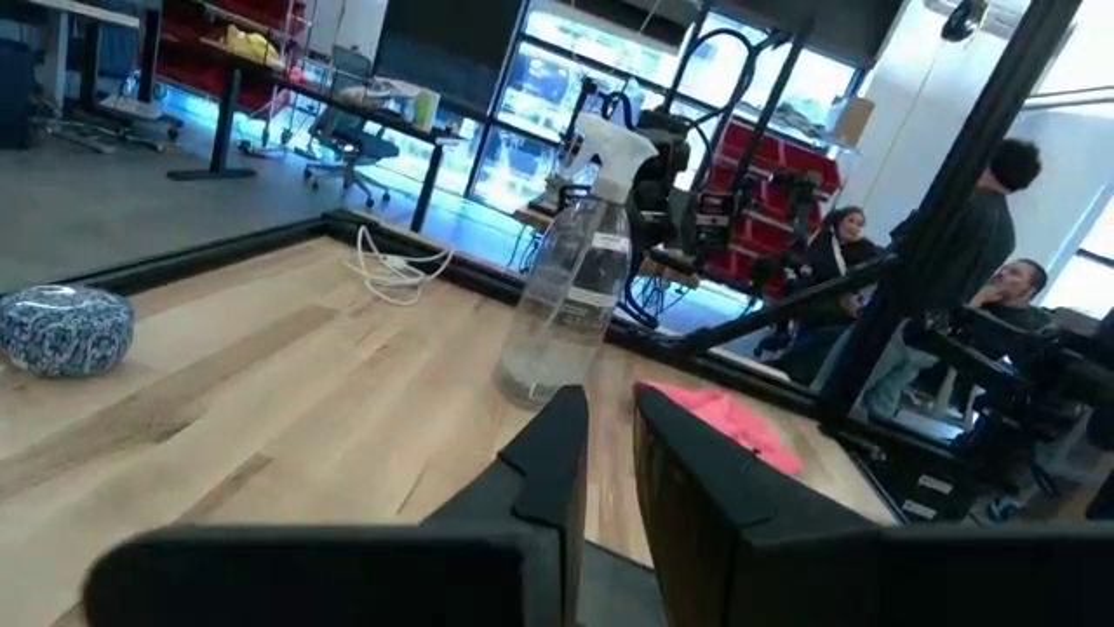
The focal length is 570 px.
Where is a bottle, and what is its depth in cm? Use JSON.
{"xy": [582, 262], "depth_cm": 48.2}
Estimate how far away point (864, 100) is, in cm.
342.3
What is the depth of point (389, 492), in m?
0.34
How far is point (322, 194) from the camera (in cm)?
389.0
